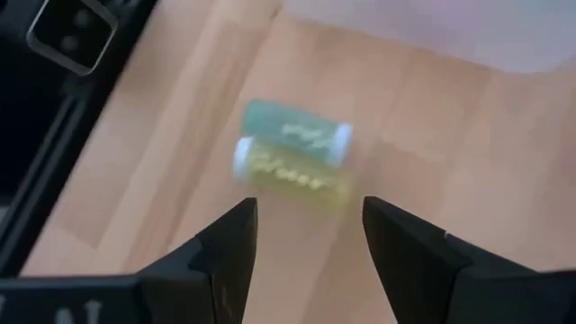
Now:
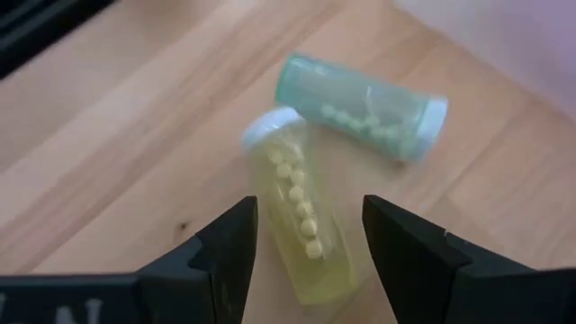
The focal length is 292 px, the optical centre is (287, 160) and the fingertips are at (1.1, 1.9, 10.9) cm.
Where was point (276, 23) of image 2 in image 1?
[228, 64]
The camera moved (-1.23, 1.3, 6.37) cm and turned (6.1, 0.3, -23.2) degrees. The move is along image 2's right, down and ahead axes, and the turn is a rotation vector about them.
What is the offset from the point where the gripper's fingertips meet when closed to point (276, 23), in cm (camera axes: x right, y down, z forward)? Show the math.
Same point in image 1: (228, 64)
Lens distortion: small
Without the rotation = (228, 64) rotated by (-6.1, -0.3, 23.2) degrees = (264, 81)
Shift in y = 81 - 23 = 58 px
Pixels from centre = 81 - 160 = -79 px
Depth = (focal length × move down - pixels from centre × move ahead) / shift = (292 × 1.3 - (-79) × 6.37) / 58 = (379.6 - (-503.23)) / 58 = 882.83 / 58 = 15.2 cm
Right of the camera = (x - centre x) × depth / focal length = (276 - 287) × 15.2 / 292 = -0.6 cm
Down from the camera = (y - centre y) × depth / focal length = (23 - 160) × 15.2 / 292 = -7.1 cm
Offset = (right, down, depth) - fingertips = (-0.6, -7.1, 15.2) - (1.1, 1.9, 10.9) = (-1.7, -9.0, 4.3) cm
Between the fingers? no
